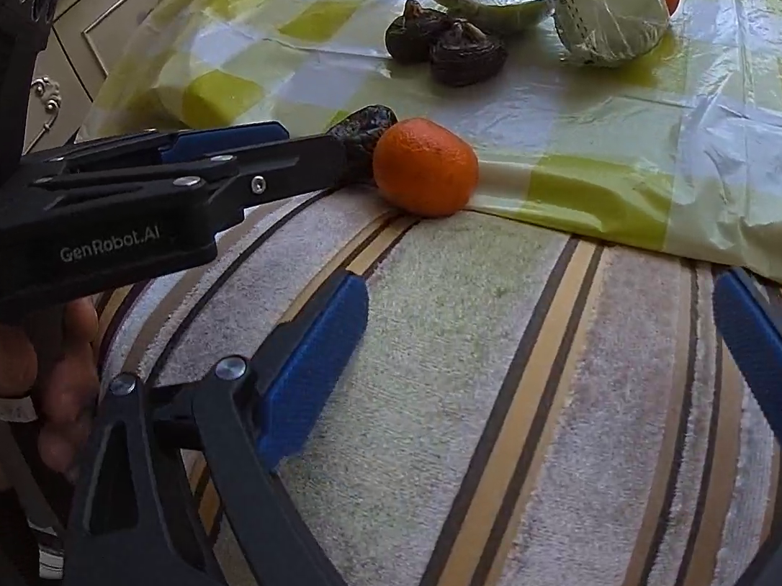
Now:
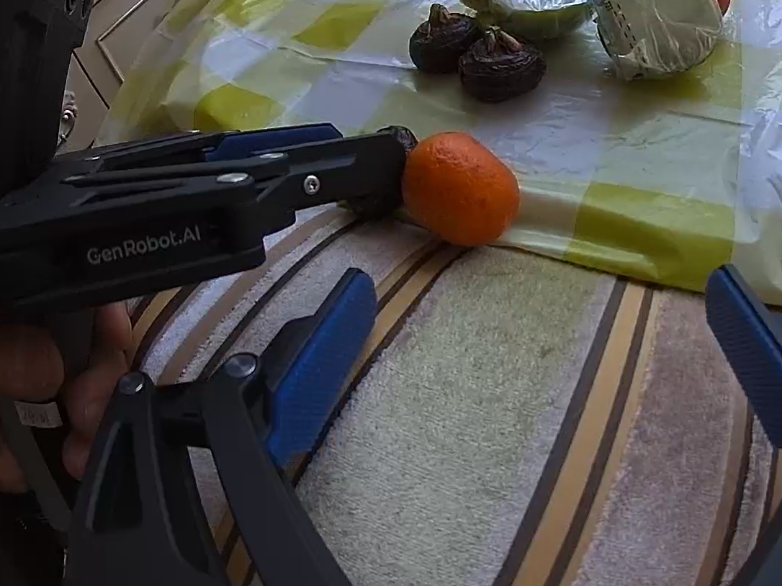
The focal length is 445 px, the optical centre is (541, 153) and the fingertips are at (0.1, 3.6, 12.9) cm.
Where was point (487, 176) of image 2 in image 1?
[449, 156]
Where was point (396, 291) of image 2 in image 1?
[369, 243]
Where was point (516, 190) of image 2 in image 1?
[476, 165]
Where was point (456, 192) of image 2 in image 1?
[420, 170]
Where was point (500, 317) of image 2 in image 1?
[461, 263]
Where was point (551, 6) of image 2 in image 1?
[514, 1]
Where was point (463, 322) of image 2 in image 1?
[428, 267]
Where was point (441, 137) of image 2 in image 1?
[407, 123]
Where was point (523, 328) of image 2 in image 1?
[482, 273]
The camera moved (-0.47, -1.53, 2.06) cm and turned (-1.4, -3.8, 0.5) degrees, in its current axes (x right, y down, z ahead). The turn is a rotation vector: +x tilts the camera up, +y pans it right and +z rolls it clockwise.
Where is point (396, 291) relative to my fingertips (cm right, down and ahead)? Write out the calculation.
Match in image 1: (369, 243)
Lens distortion: small
Corrected for the turn = (369, 243) rotated by (1.4, 3.8, -0.5) degrees = (404, 231)
Disparity in y = 231 - 291 = -60 px
Pixels from centre = 231 - 153 = 78 px
Depth = (focal length * move down - pixels from centre * move ahead) / disparity = (445 * (-1.53) - 78 * 2.06) / (-60) = (-680.85 - 160.68) / (-60) = -841.53 / (-60) = 14.0 cm
Right of the camera: about -4.9 cm
Down from the camera: about 4.7 cm
From the fingertips = (right, down, depth) - fingertips = (-4.9, 4.7, 14.0) - (0.1, 3.6, 12.9) = (-5.0, 1.1, 1.1) cm
Would closing now pinch that exact spot? no
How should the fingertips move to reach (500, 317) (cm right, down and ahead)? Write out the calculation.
Match in image 1: (461, 263)
Lens distortion: small
Corrected for the turn = (461, 263) rotated by (1.4, 3.8, -0.5) degrees = (492, 251)
Disparity in y = 251 - 317 = -66 px
Pixels from centre = 251 - 153 = 98 px
Depth = (focal length * move down - pixels from centre * move ahead) / disparity = (445 * (-1.53) - 98 * 2.06) / (-66) = (-680.85 - 201.88) / (-66) = -882.73 / (-66) = 13.4 cm
Right of the camera: about -1.3 cm
Down from the camera: about 5.2 cm
From the fingertips = (right, down, depth) - fingertips = (-1.3, 5.2, 13.4) - (0.1, 3.6, 12.9) = (-1.4, 1.6, 0.5) cm
Would closing now pinch that exact spot? maybe
